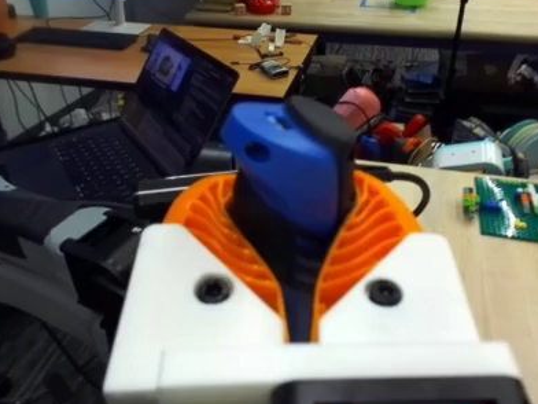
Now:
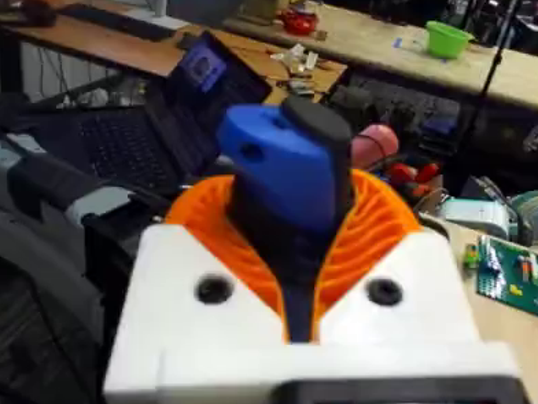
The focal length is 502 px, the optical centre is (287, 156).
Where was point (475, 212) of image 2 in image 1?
[467, 154]
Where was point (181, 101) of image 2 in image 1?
[152, 104]
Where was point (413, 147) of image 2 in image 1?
[399, 102]
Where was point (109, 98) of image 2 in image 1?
[89, 116]
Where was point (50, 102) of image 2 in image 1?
[31, 132]
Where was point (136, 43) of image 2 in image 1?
[101, 55]
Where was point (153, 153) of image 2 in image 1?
[135, 162]
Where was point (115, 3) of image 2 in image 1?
[73, 19]
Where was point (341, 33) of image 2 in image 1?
[305, 4]
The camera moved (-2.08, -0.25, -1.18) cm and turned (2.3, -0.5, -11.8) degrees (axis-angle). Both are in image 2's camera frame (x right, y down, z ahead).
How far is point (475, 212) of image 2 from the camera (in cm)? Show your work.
Same point in image 1: (467, 154)
Lens distortion: small
With the camera's turn undone = (467, 154) rotated by (-2.3, 0.5, 11.8) degrees = (467, 212)
Disparity in x = 467 - 475 = -8 px, too small to triangulate
Estimated depth ≈ 96.8 cm
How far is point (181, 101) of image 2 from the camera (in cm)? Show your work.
Same point in image 1: (152, 104)
Lens distortion: small
With the camera's turn undone = (152, 104) rotated by (-2.3, 0.5, 11.8) degrees = (169, 98)
Disparity in x = 169 - 181 = -12 px
Pixels from centre = 169 - 287 = -118 px
Depth = (focal length × move right - pixels from centre × move ahead) / disparity = (502 × (-2.08) - (-118) × (-1.18)) / (-12) = (-1044.16 - 139.24) / (-12) = -1183.4 / (-12) = 98.6 cm
